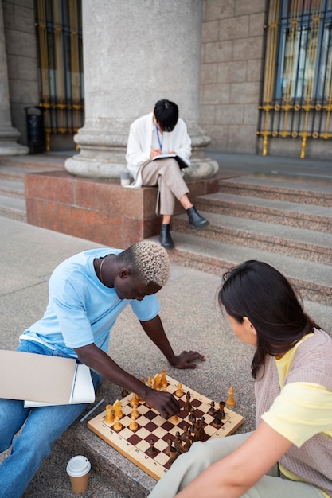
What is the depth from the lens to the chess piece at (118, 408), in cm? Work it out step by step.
Edges: (116, 400), (119, 420)
Actual size across the line of sight: about 9.6 cm
Size in pixels = sqrt((119 - 116)^2 + (420 - 400)^2) = 20 px
Focal length: about 440 px
Depth = focal length * actual size / size in pixels = 440 * 9.6 / 20 = 211.2 cm
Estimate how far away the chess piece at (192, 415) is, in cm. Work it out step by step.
Edges: (192, 407), (190, 422)
Actual size across the line of sight: about 7.3 cm
Size in pixels = sqrt((192 - 190)^2 + (422 - 407)^2) = 15 px
Depth = focal length * actual size / size in pixels = 440 * 7.3 / 15 = 214.1 cm
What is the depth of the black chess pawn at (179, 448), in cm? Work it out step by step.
Edges: (175, 440), (181, 454)
Actual size across the line of sight: about 6.2 cm
Size in pixels = sqrt((181 - 175)^2 + (454 - 440)^2) = 15 px
Depth = focal length * actual size / size in pixels = 440 * 6.2 / 15 = 181.9 cm
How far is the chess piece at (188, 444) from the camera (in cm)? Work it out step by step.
Edges: (189, 435), (185, 452)
Actual size across the line of sight: about 7.1 cm
Size in pixels = sqrt((189 - 185)^2 + (452 - 435)^2) = 17 px
Depth = focal length * actual size / size in pixels = 440 * 7.1 / 17 = 183.8 cm
